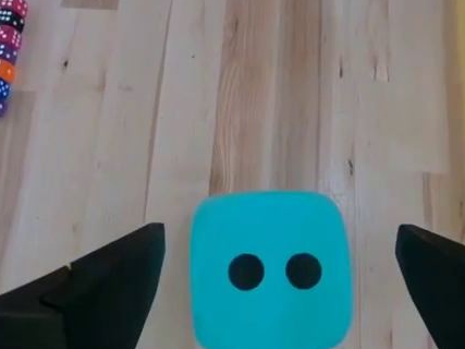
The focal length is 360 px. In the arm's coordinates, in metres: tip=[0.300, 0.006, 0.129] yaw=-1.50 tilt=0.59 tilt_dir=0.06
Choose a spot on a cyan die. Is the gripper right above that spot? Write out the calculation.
Cyan die: pixel (271, 279)
Spot straight below the gripper: (271, 245)
Error right in the picture ≈ 0.000 m
Error up in the picture ≈ -0.016 m
Picture right, in the arm's axes = (cos(yaw), sin(yaw)) = (cos(-1.50), sin(-1.50)) = (0.071, -0.997)
Picture up, in the arm's axes = (-sin(yaw), cos(yaw)) = (0.997, 0.071)
Move = error right × picture right + error up × picture up = 0.000 × (0.071, -0.997) + (-0.016) × (0.997, 0.071) = (-0.016, -0.001) m
Goal = tip + move = (0.300, 0.006) + (-0.016, -0.001) = (0.284, 0.005) m
Length of the move = √((-0.016)² + (-0.001)²) = 0.016 m
Lined up (within 0.02 m)? 0.016 < 0.02, so yes
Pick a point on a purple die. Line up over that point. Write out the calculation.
Purple die: pixel (0, 50)
Spot straight below the gripper: (271, 245)
Error right in the picture ≈ -0.197 m
Error up in the picture ≈ 0.144 m
Picture right, in the arm's axes = (cos(yaw), sin(yaw)) = (cos(-1.50), sin(-1.50)) = (0.071, -0.997)
Picture up, in the arm's axes = (-sin(yaw), cos(yaw)) = (0.997, 0.071)
Move = error right × picture right + error up × picture up = -0.197 × (0.071, -0.997) + 0.144 × (0.997, 0.071) = (0.130, 0.207) m
Goal = tip + move = (0.300, 0.006) + (0.130, 0.207) = (0.430, 0.213) m
Length of the move = √(0.130² + 0.207²) = 0.244 m
Lined up to begin with (within 0.02 m)? 0.244 ≥ 0.02, so no
